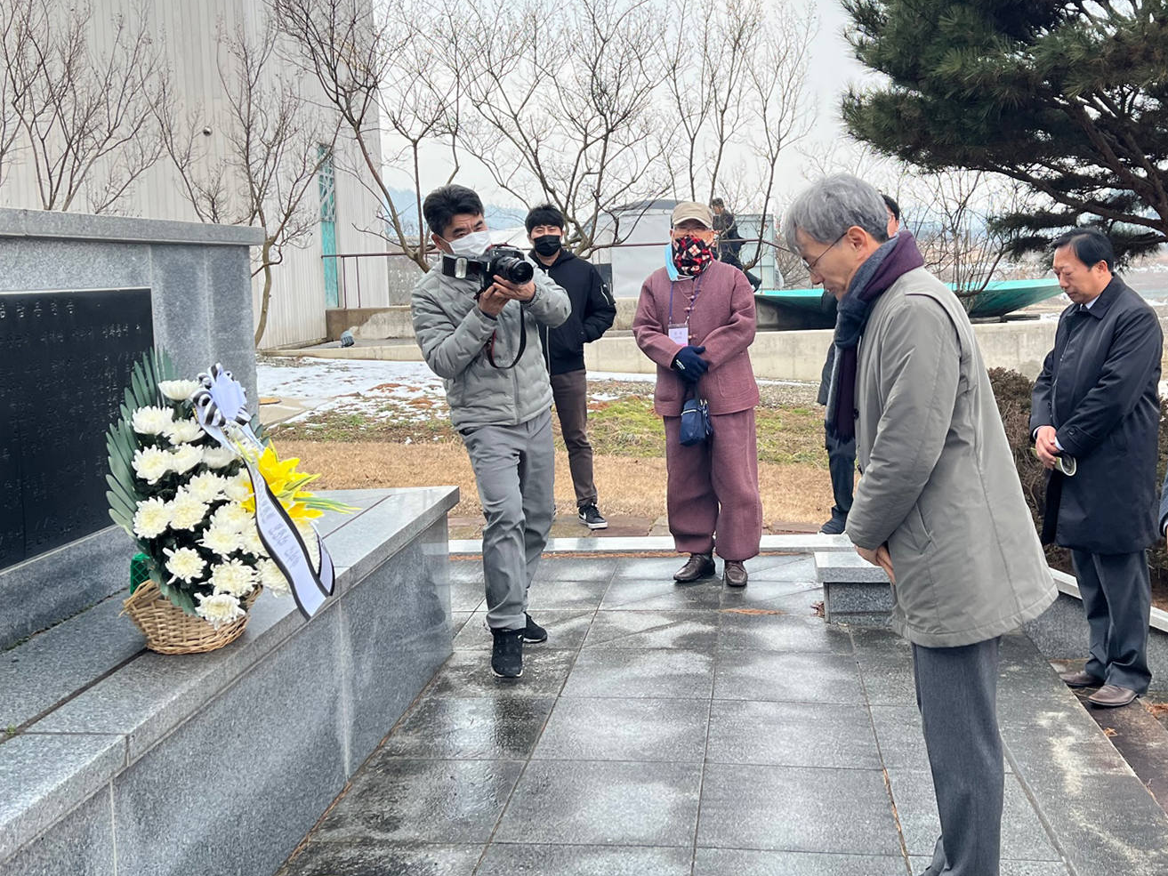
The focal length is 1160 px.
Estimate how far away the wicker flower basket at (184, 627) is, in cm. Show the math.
Opposite edges: (124, 600), (233, 640)
True span ≈ 27.4 cm
Span in the image = √((233 − 124)² + (640 − 600)²) = 116 px
Distance from the camera = focal length × true span ÷ span in the image = 1160 × 27.4 ÷ 116 = 274.0 cm
